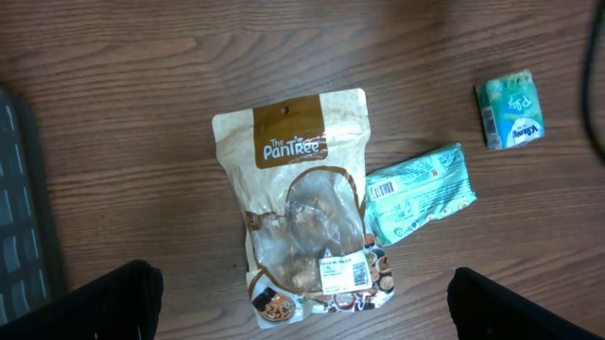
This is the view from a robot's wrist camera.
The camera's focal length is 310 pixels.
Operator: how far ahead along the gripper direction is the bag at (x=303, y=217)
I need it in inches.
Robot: 7.1in.
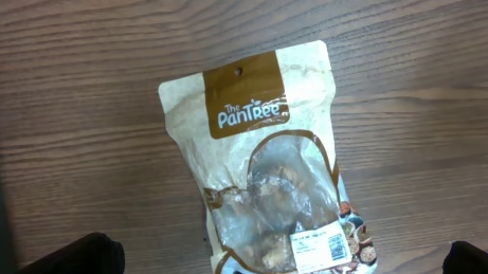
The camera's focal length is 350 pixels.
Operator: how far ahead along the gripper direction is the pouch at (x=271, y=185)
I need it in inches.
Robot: 7.1in.
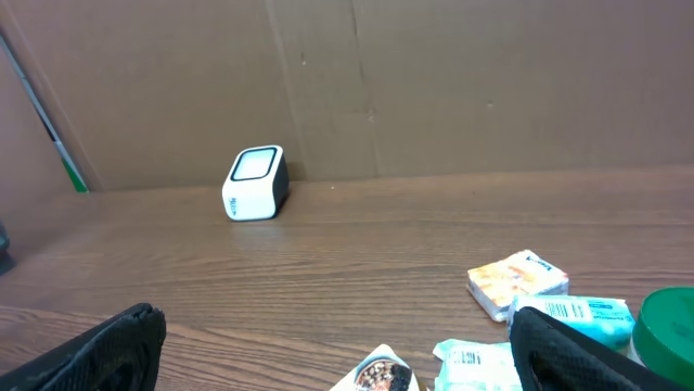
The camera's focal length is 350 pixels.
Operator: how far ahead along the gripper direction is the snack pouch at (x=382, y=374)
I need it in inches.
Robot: 4.0in.
